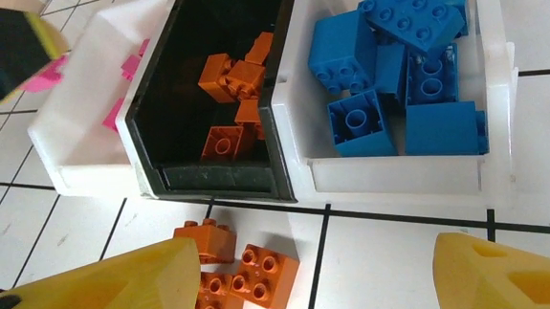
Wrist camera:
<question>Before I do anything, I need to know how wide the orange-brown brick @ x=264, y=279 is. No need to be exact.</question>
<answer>Somewhere near 4 centimetres.</answer>
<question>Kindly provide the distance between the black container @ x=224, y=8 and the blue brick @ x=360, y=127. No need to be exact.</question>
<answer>19 centimetres</answer>
